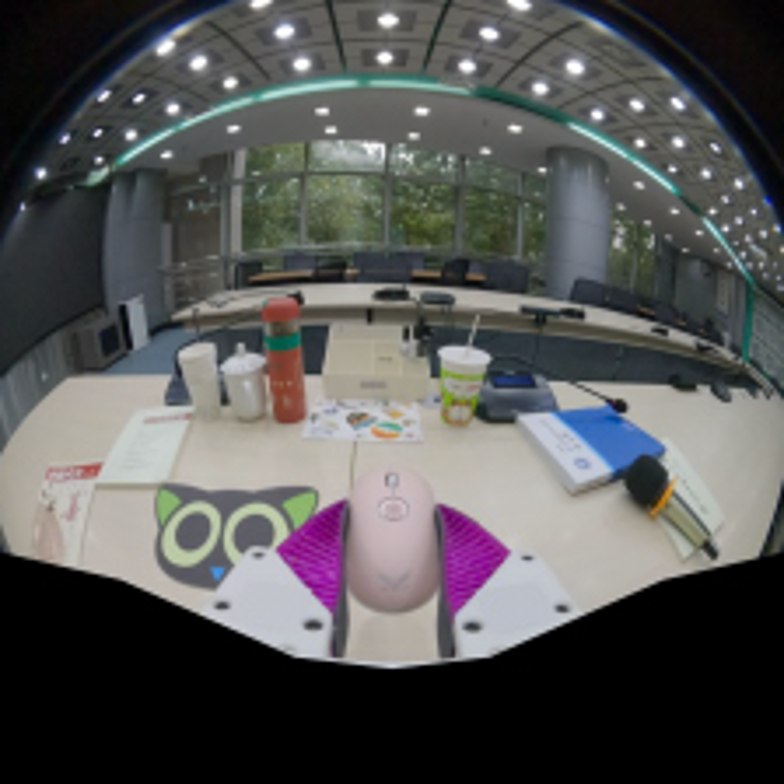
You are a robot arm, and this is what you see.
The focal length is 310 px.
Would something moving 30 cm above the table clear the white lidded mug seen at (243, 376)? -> yes
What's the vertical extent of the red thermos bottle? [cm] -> 21.5
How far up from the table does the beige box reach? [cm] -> 11.1
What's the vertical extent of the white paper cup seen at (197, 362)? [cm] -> 14.0
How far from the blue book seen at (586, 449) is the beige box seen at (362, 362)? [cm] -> 47.8
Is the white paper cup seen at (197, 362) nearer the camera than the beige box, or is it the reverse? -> white paper cup
